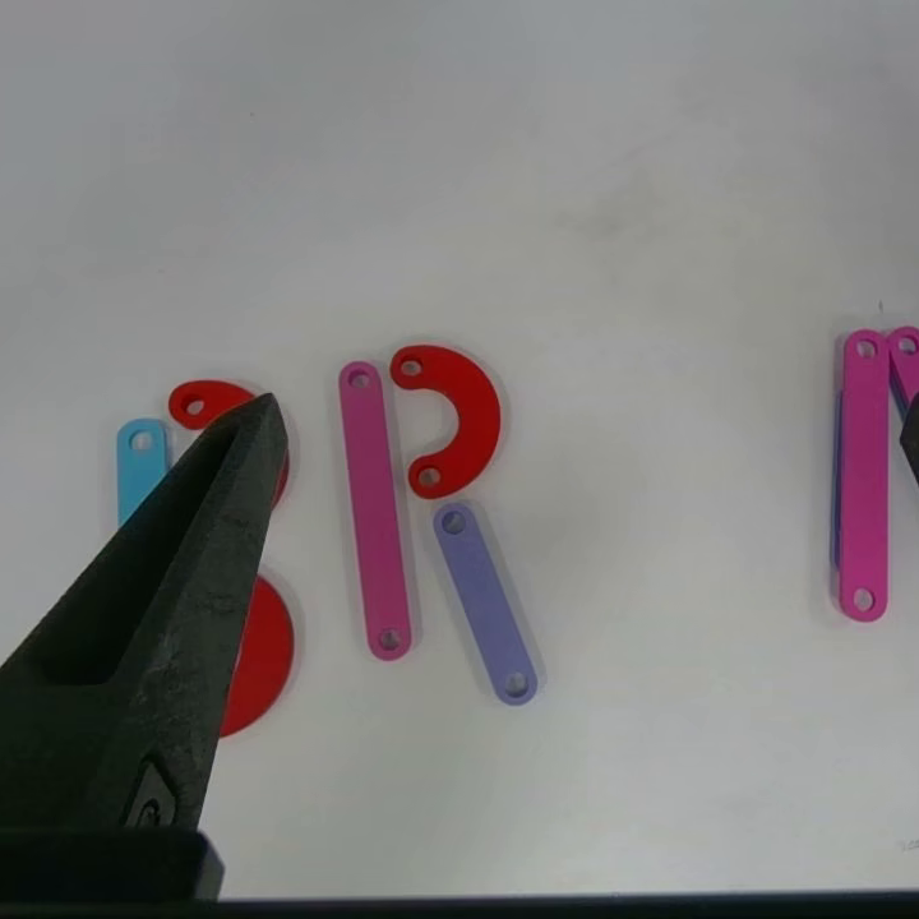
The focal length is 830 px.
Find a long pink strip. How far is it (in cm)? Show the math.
Position in the image: (860, 557)
Endpoints: (862, 620), (864, 331)
Span in the image = √((864 - 862)² + (620 - 331)²) = 289 px
Real span ≈ 13.1 cm
Depth = focal length × real span / span in the image = 830 × 13.1 / 289 = 37.6 cm
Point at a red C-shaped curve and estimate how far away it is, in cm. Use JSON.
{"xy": [435, 368], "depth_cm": 36.9}
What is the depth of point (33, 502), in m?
0.35
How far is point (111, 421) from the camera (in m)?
0.36
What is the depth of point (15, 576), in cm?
34.2
